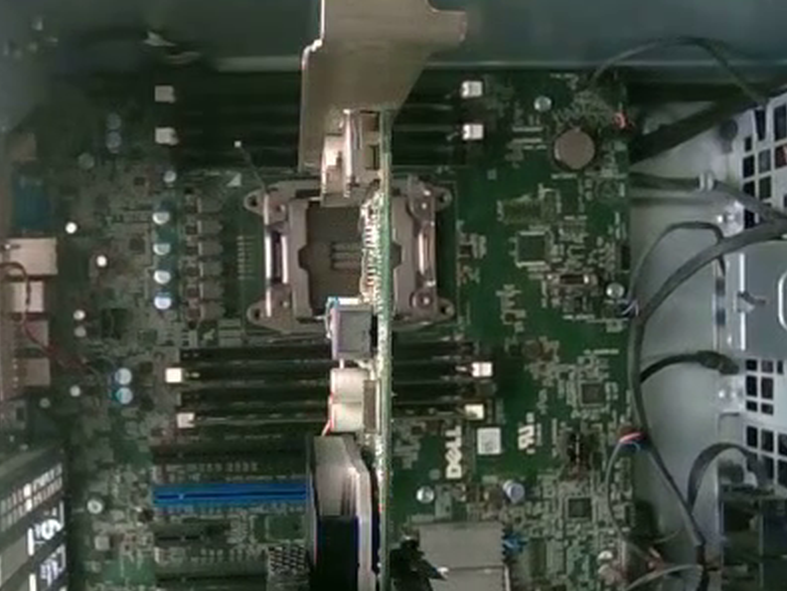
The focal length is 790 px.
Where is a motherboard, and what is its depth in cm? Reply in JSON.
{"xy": [205, 259], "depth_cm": 38.6}
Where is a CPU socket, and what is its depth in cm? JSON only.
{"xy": [311, 235], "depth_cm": 38.7}
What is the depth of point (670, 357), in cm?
40.2
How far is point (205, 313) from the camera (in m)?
0.38
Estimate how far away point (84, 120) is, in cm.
38.5
